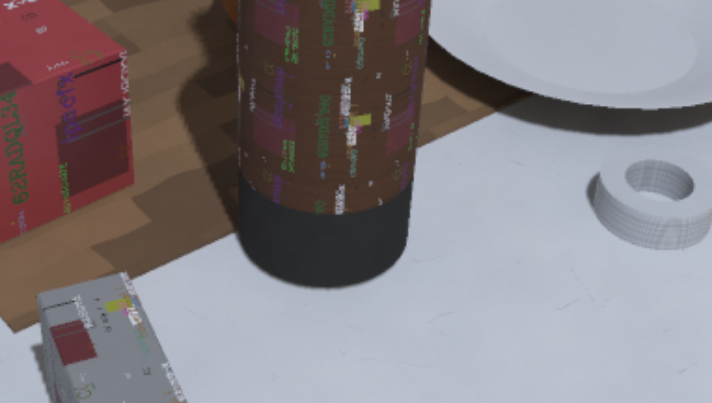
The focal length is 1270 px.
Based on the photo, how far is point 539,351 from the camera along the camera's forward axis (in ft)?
1.717

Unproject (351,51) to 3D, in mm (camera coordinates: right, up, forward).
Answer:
(-2, 56, 472)

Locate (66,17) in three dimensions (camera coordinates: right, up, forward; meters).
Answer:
(-0.128, 0.081, 0.564)

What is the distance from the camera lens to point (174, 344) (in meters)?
0.516

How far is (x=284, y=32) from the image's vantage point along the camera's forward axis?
0.472m

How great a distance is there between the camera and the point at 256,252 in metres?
0.549

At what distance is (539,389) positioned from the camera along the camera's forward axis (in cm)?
50.7

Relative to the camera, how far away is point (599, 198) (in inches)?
23.26

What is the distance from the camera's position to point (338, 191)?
0.512 meters

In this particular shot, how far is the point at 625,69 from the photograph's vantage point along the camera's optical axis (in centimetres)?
68.8

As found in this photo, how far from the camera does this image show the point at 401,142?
0.514 meters
